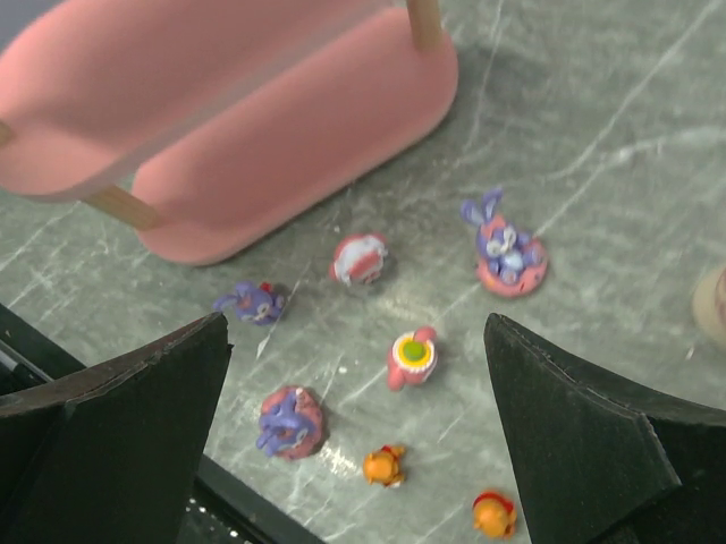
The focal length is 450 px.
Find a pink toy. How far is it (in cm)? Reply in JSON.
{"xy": [412, 354], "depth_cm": 35.0}
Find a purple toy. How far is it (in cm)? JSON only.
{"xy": [258, 305], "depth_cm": 40.7}
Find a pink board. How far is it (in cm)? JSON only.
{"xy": [268, 102], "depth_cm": 49.6}
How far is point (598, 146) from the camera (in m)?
0.423
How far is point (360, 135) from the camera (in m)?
0.456
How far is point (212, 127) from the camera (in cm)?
50.4
